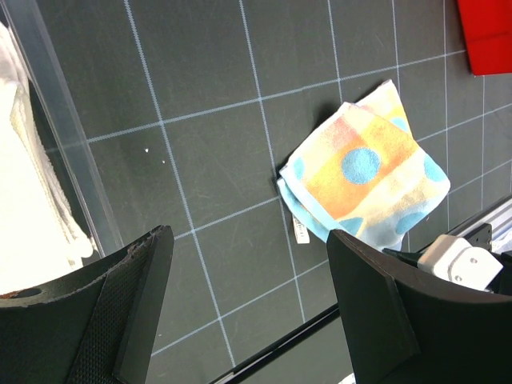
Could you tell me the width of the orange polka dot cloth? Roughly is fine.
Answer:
Around 161 millimeters, I'd say.
